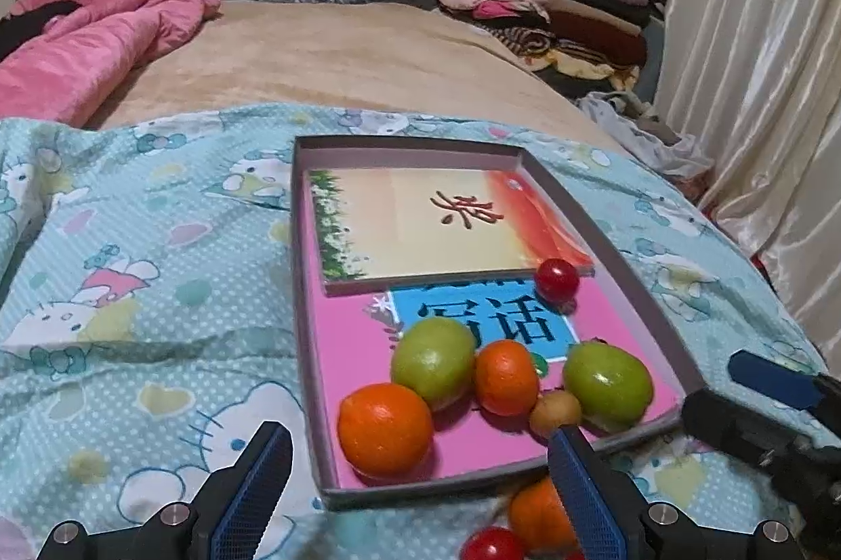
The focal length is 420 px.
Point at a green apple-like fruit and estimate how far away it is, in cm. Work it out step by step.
Pixel: (434, 355)
Opposite edges: (403, 335), (472, 384)
Span in the image = √((472 − 403)² + (384 − 335)²) = 85 px
Actual span ≈ 3.9 cm
Distance = focal length × actual span ÷ span in the image = 420 × 3.9 ÷ 85 = 19.3 cm
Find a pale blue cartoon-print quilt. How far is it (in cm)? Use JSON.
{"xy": [91, 303], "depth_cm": 19.2}
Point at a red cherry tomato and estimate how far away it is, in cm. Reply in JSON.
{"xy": [490, 559], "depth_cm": 15.2}
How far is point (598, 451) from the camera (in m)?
0.18
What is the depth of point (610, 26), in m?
1.29
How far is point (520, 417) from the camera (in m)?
0.21
